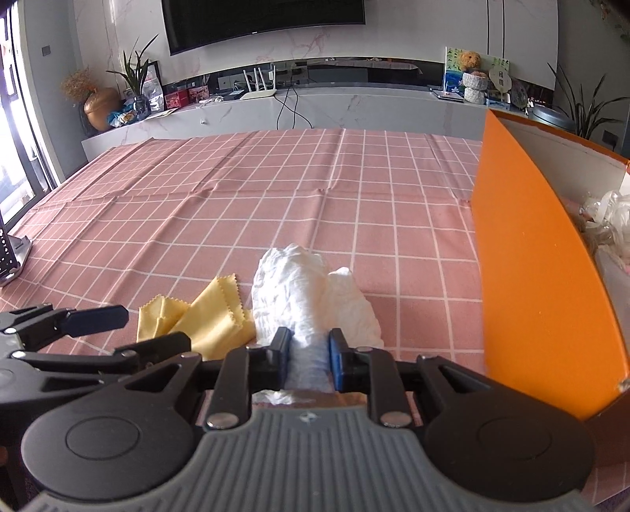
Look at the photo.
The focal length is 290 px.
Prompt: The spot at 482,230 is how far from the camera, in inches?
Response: Approximately 9.0 inches.

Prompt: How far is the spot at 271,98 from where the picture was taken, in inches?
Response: The camera is 54.0 inches from the spot at 271,98.

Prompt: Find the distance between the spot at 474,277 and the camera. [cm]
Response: It's about 21.0 centimeters away.

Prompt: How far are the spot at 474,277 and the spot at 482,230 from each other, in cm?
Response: Looks like 5.0 centimeters.

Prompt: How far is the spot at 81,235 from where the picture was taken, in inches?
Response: It's about 12.8 inches away.

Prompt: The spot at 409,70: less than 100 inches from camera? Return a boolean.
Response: True

